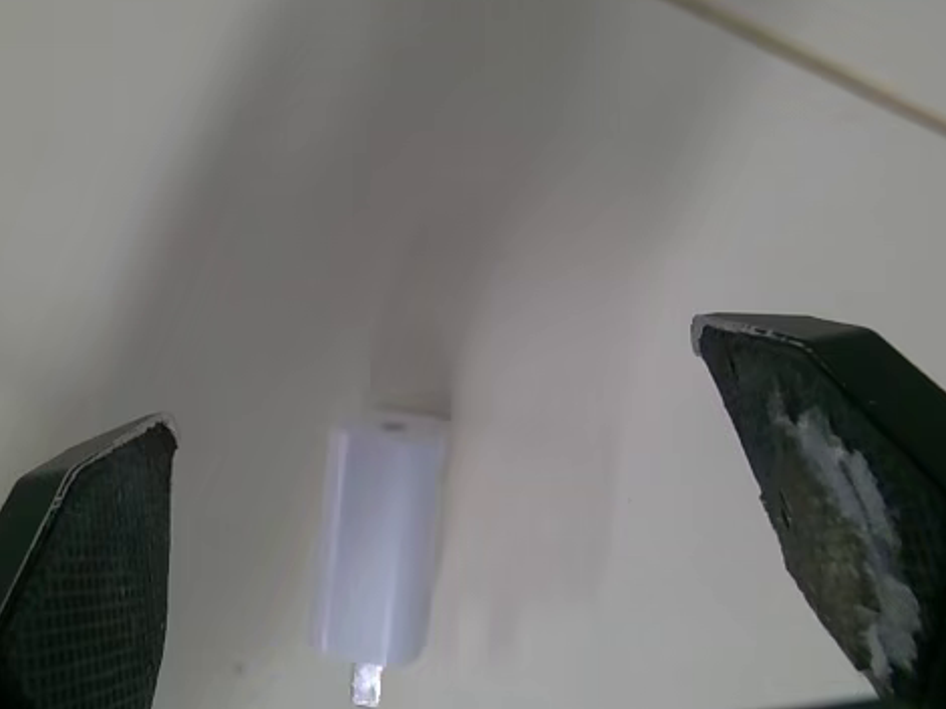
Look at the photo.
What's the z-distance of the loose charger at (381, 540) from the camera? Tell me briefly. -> The loose charger at (381, 540) lies at roughly 16 cm from the camera.
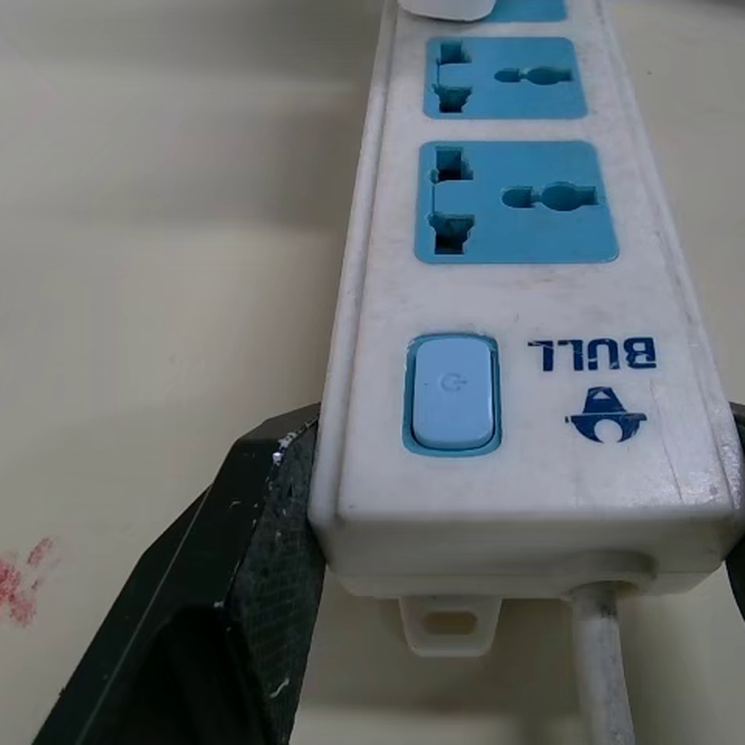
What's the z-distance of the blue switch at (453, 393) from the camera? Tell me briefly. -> The blue switch at (453, 393) lies at roughly 8 cm from the camera.
